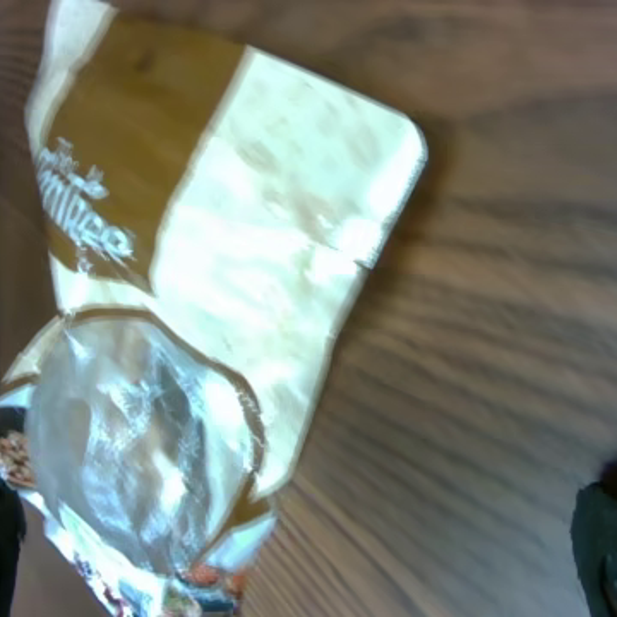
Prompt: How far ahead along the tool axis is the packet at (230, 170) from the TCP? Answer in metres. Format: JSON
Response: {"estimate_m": 0.040}

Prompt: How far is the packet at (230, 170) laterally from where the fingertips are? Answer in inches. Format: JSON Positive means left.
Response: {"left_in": 0.6}

